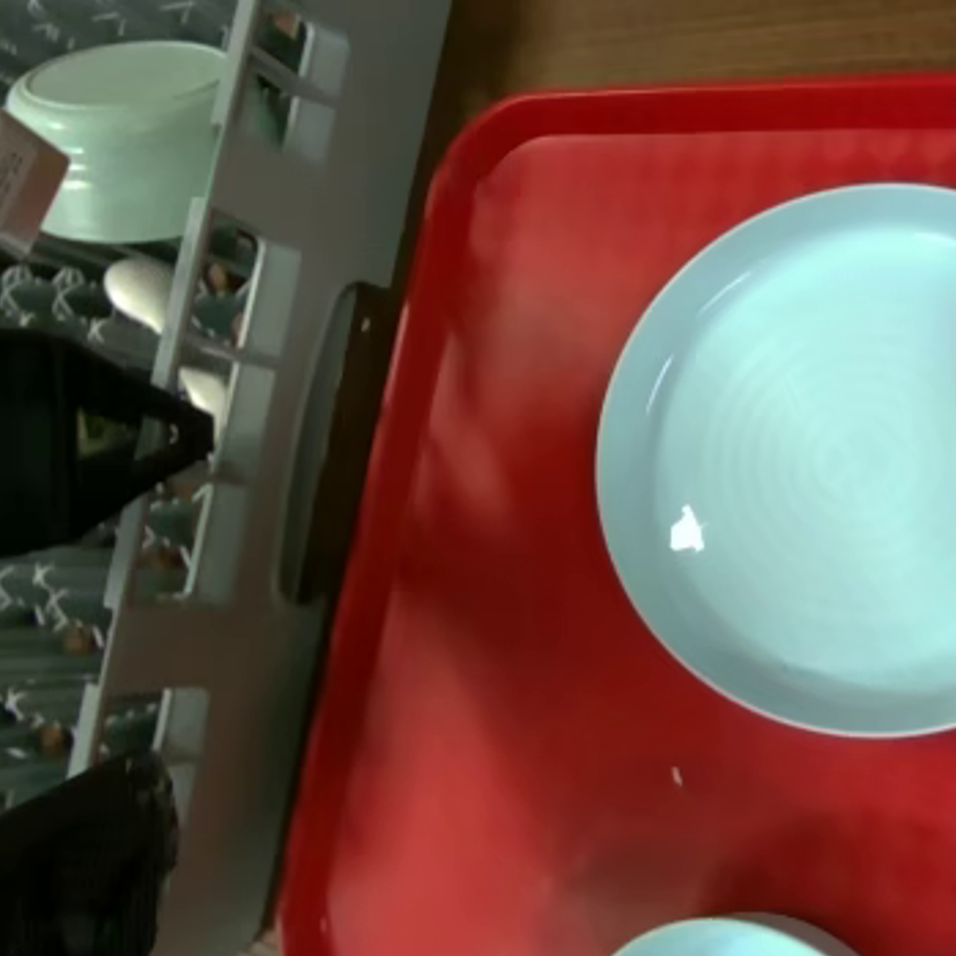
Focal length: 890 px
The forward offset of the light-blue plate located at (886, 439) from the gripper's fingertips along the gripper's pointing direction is 8.4 in.
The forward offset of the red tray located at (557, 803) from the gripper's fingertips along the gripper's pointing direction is 7.3 in.
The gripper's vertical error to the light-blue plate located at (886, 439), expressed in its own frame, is 1.9 in down.
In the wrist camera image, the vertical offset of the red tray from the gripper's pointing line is 7.5 in down.
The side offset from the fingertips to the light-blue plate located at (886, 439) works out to 3.8 in right.
